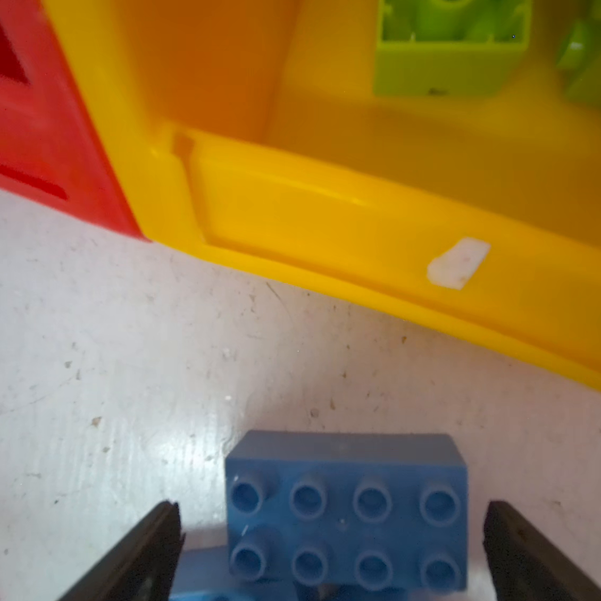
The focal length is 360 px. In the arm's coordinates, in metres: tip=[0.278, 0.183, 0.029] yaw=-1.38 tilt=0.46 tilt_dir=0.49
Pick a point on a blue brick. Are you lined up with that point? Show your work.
Blue brick: pixel (345, 519)
Where the gripper would land: (326, 515)
Gap right in the image: about 0.005 m
Gap up in the image: about 0.000 m
Image right, in the arm's axes = (cos(yaw), sin(yaw)) = (cos(-1.38), sin(-1.38)) = (0.190, -0.982)
Image up, in the arm's axes = (-sin(yaw), cos(yaw)) = (0.982, 0.190)
Move = gap right * image right + gap up * image up = 0.005 * (0.190, -0.982) + 0.000 * (0.982, 0.190) = (0.001, -0.005) m
Goal = tip + move = (0.278, 0.183) + (0.001, -0.005) = (0.279, 0.178) m
Length of the move = sqrt(0.001^2 + (-0.005)^2) = 0.005 m
Lined up (within 0.02 m)? 0.005 < 0.02, so yes
